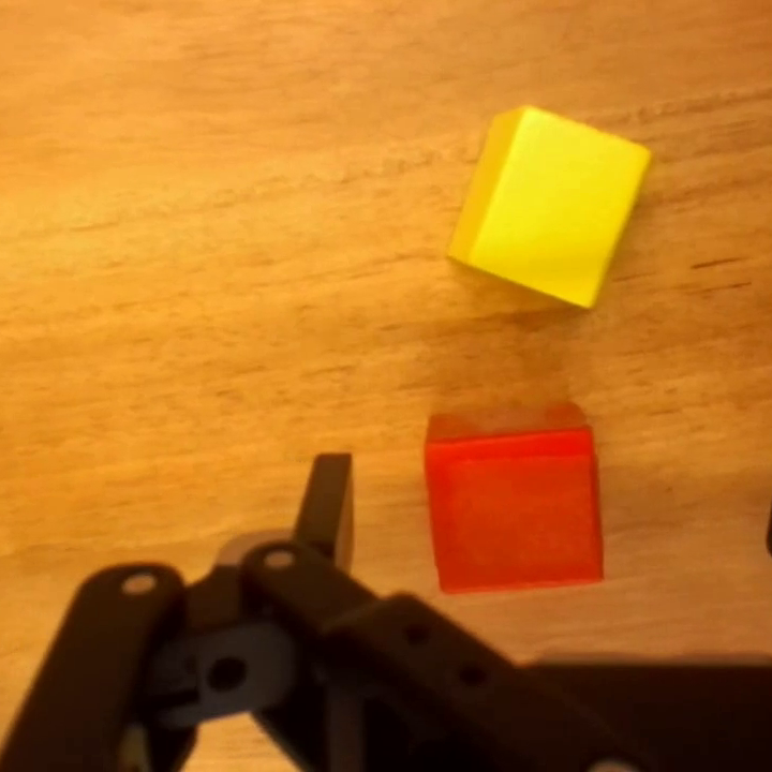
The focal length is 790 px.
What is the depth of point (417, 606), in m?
0.10
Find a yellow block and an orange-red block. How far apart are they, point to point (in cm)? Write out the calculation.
Yellow block: at (553, 209), depth ≈ 16.1 cm
Orange-red block: at (519, 515), depth ≈ 17.2 cm
Offset across the image ≈ 6.5 cm
Depth offset = 17.2 - 16.1 = 1.1 cm
Straight-line distance = √(offset across the image² + depth offset²) = √(6.5² + 1.1²) = 6.6 cm
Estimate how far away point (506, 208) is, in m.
0.16
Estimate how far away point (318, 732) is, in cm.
10.3
